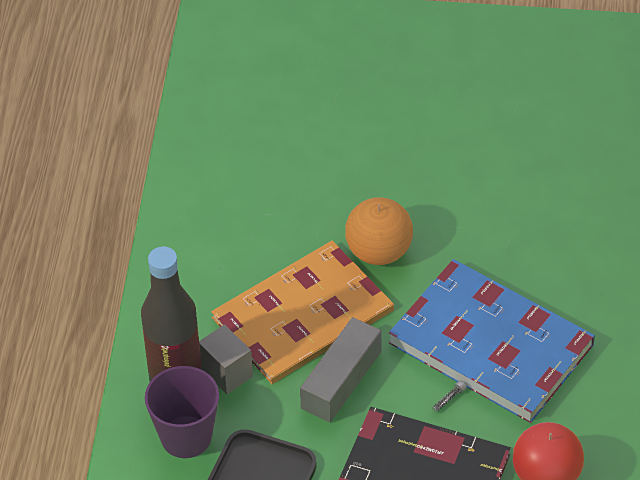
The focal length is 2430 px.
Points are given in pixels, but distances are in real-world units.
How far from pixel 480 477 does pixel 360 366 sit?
191 mm

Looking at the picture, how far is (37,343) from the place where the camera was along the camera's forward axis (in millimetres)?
3566

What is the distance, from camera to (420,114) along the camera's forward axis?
2.993 meters

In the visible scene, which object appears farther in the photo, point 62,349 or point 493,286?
point 62,349

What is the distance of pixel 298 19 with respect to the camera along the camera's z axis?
10.170ft

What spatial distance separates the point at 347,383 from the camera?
270.0cm

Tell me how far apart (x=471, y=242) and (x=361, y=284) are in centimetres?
14.9

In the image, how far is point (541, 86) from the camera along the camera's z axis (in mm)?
3018

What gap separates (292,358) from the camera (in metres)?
2.746

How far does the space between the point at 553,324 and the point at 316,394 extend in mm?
291

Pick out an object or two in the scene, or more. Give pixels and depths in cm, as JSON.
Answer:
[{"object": "bottle", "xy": [168, 317], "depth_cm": 260.4}, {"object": "book", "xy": [491, 340], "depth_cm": 274.6}]

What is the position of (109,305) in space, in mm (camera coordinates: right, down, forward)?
(-313, 97, 3608)

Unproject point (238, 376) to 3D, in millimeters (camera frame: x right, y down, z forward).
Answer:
(-91, 153, 2724)

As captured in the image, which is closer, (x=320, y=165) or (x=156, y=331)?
(x=156, y=331)

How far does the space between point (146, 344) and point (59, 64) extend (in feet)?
4.420

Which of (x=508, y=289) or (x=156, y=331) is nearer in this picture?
(x=156, y=331)

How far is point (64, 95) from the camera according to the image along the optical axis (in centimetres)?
387.8

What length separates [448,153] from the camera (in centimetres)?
295.1
